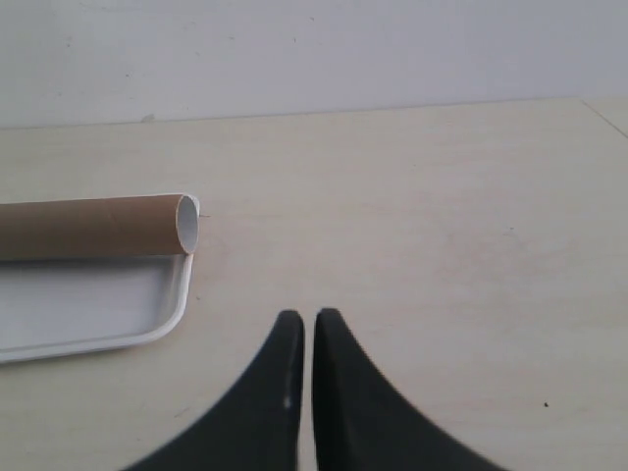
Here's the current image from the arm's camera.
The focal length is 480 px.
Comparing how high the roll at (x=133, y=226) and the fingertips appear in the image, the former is higher.
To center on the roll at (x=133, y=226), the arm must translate left.
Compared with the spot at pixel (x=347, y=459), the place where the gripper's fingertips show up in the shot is higher.
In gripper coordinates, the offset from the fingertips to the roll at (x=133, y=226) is 13.1 cm left, 6.4 cm down and 24.0 cm forward.
